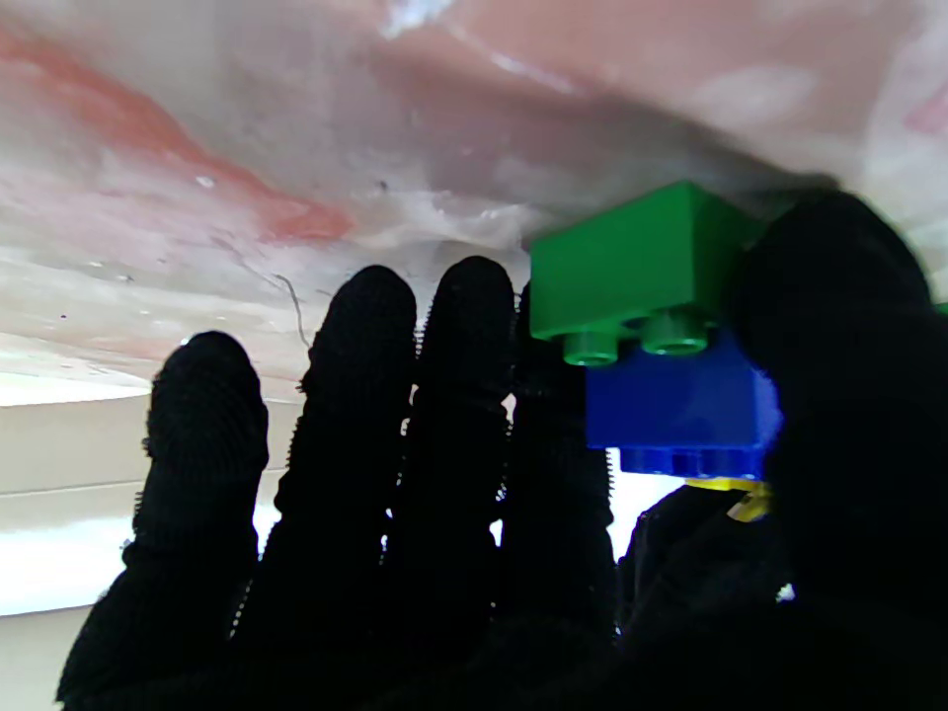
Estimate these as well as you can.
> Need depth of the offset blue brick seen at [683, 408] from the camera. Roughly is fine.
9cm.
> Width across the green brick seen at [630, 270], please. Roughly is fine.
3cm.
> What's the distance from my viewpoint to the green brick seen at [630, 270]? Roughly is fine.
8cm.
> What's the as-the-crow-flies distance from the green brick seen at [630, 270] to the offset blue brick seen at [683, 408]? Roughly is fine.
3cm.
